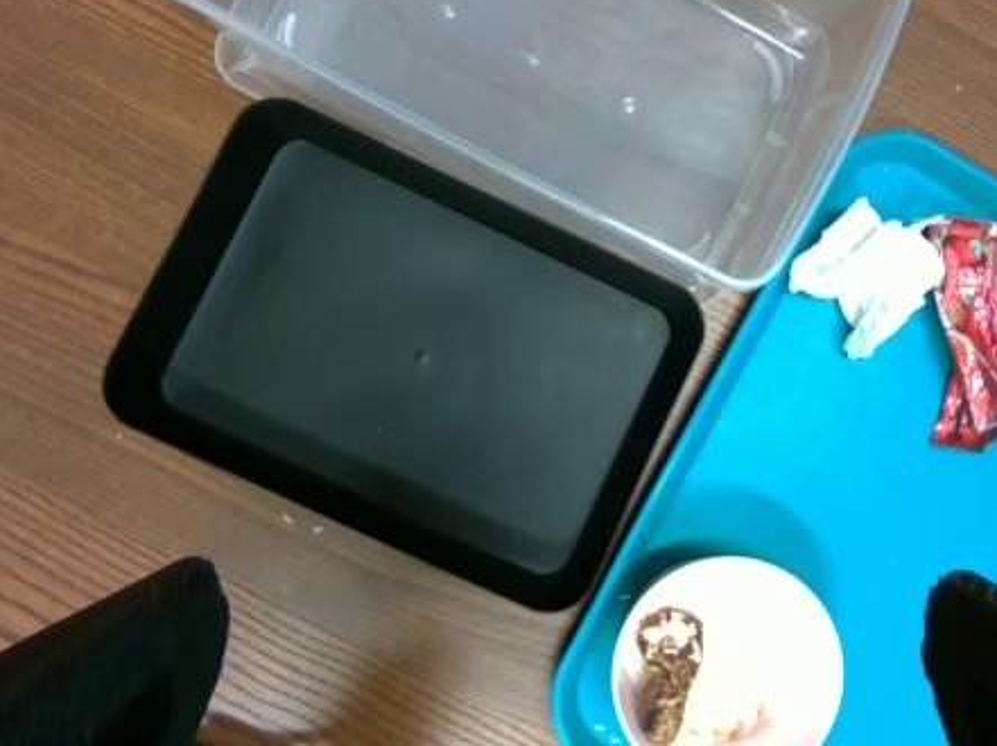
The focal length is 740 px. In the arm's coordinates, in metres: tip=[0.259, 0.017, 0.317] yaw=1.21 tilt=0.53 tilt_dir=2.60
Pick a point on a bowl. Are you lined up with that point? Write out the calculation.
Bowl: at (735, 652)
Where the gripper would land: (514, 439)
Offset right in the picture ≈ 0.123 m
Offset up in the picture ≈ -0.115 m
Picture right, in the arm's axes = (cos(yaw), sin(yaw)) = (cos(1.21), sin(1.21)) = (0.353, 0.936)
Picture up, in the arm's axes = (-sin(yaw), cos(yaw)) = (-0.936, 0.353)
Move = offset right * picture right + offset up * picture up = 0.123 * (0.353, 0.936) + (-0.115) * (-0.936, 0.353) = (0.151, 0.075) m
Goal = tip + move = (0.259, 0.017) + (0.151, 0.075) = (0.410, 0.092) m
Length of the move = sqrt(0.151^2 + 0.075^2) = 0.169 m
Lined up (within 0.02 m)? 0.169 >= 0.02, so no
